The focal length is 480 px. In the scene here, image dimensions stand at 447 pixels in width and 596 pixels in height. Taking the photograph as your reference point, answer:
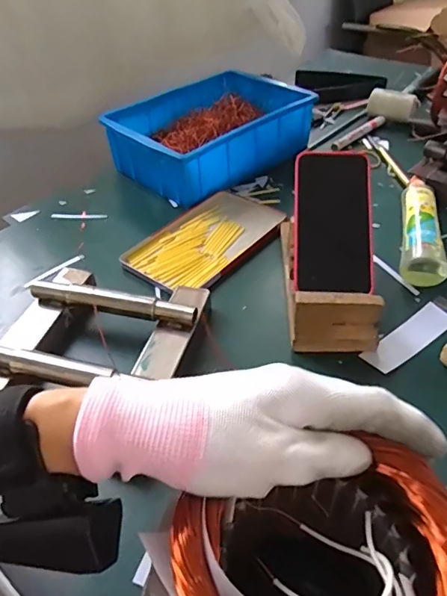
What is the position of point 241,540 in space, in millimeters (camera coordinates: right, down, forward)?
(12, 154, 303)

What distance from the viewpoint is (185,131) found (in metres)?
0.726

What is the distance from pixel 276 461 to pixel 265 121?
587 mm

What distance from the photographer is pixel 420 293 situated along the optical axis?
1.728 ft

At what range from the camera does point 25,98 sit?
86.1 centimetres

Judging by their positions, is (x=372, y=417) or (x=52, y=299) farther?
(x=52, y=299)

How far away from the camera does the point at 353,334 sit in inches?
17.73

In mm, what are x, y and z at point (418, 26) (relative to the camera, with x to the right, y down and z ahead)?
(645, -897, 1576)

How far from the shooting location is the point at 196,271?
0.570 metres

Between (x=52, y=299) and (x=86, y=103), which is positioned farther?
(x=86, y=103)

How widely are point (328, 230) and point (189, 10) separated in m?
0.721

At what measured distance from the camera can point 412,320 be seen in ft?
1.617

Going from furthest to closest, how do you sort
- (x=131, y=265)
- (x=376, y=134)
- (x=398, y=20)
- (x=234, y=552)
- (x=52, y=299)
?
(x=398, y=20), (x=376, y=134), (x=131, y=265), (x=52, y=299), (x=234, y=552)

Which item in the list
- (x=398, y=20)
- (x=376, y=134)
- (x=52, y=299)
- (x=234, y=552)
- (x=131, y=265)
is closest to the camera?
(x=234, y=552)

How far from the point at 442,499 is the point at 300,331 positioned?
0.809 feet

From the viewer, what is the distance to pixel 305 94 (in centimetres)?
73.4

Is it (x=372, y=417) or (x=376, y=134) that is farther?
(x=376, y=134)

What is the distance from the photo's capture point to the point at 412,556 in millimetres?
226

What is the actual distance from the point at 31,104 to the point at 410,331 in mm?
767

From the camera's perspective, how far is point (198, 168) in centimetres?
63.0

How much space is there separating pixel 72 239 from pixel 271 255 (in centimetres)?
28.6

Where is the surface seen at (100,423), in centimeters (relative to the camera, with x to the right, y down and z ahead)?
(-5.3, 5.4, 20.6)

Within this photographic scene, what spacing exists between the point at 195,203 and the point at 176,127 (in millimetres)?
153
